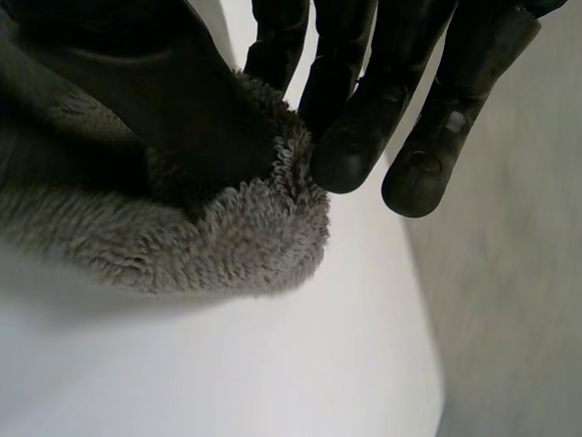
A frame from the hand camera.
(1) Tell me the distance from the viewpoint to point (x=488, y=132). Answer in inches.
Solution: 22.0 inches
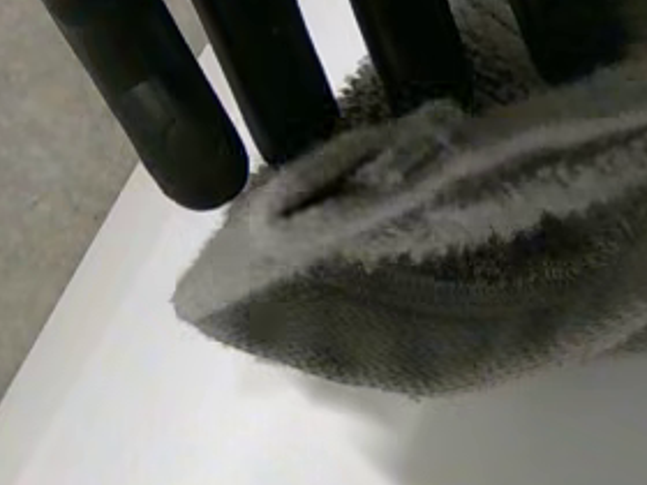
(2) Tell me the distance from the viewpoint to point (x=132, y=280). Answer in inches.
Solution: 18.8 inches
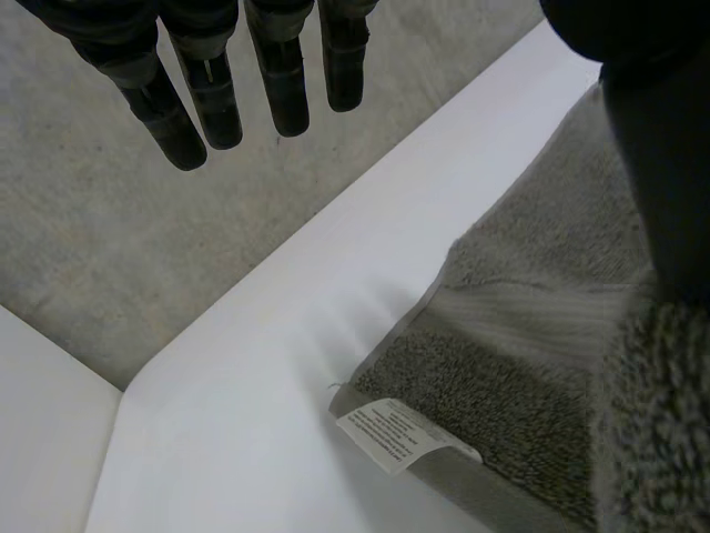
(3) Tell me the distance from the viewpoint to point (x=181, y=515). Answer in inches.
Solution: 11.3 inches
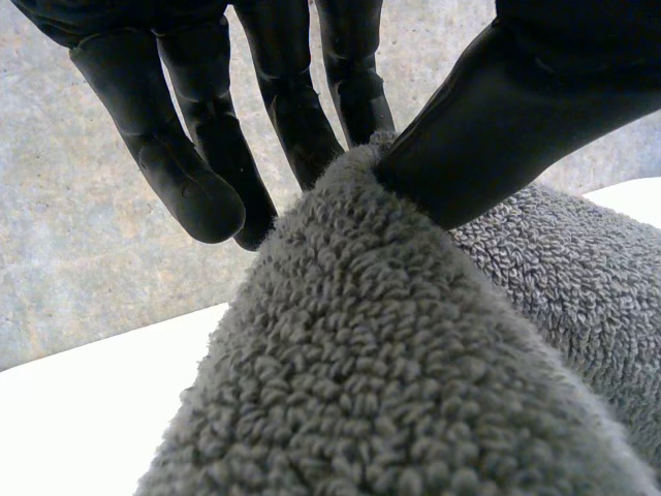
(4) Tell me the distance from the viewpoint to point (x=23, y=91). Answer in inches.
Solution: 20.1 inches
